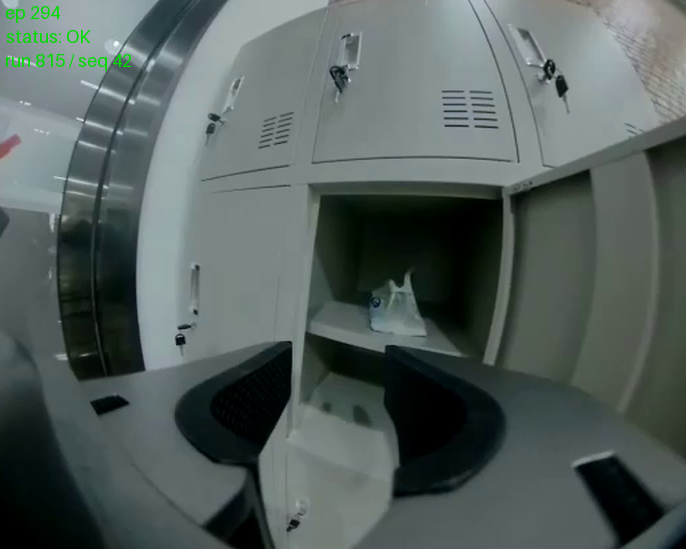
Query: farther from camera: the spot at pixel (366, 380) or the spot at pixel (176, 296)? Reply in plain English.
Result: The spot at pixel (366, 380), I'd say.
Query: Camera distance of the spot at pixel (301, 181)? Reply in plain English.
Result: Depth: 26.2 cm.
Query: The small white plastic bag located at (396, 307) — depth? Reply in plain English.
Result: Approximately 33.1 cm.
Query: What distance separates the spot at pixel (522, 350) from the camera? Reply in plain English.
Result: Roughly 15.8 cm from the viewpoint.
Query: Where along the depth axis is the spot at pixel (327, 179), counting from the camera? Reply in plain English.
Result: 24.7 cm.
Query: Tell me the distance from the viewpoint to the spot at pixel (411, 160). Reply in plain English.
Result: Somewhere near 20.6 cm.
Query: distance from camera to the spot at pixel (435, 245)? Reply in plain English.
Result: I'd estimate 53.3 cm.
